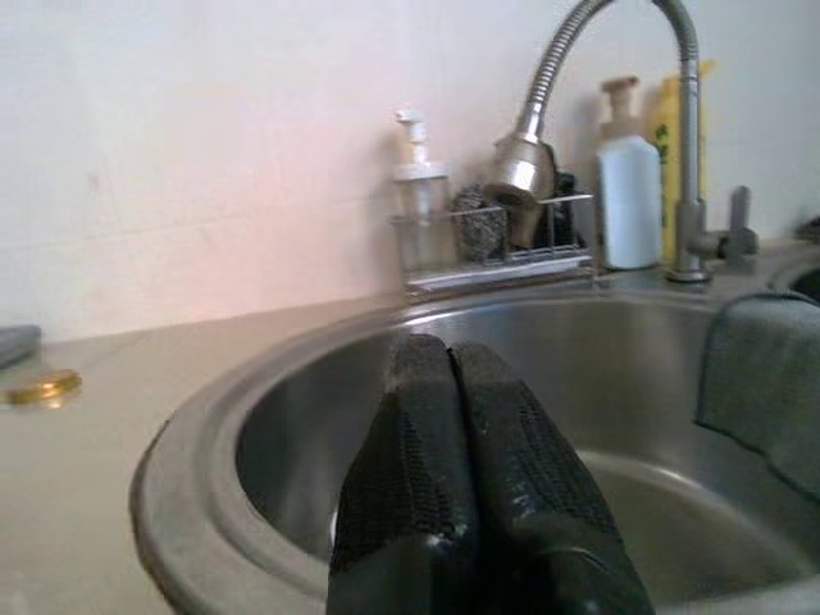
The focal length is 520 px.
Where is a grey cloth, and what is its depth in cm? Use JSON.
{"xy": [759, 400], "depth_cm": 34.1}
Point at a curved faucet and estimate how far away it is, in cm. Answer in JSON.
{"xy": [522, 180], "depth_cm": 31.7}
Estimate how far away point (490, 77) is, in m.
0.526
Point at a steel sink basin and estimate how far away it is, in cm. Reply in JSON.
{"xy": [237, 483], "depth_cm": 24.0}
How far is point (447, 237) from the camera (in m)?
0.516
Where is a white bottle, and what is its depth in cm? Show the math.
Location: (628, 159)
Endpoints: (622, 79), (637, 268)
Span in the image = √((637 - 622)² + (268 - 79)²) = 190 px
Actual span ≈ 18.2 cm
Distance = focal length · actual span / span in the image = 520 · 18.2 / 190 = 49.8 cm
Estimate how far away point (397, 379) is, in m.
0.078
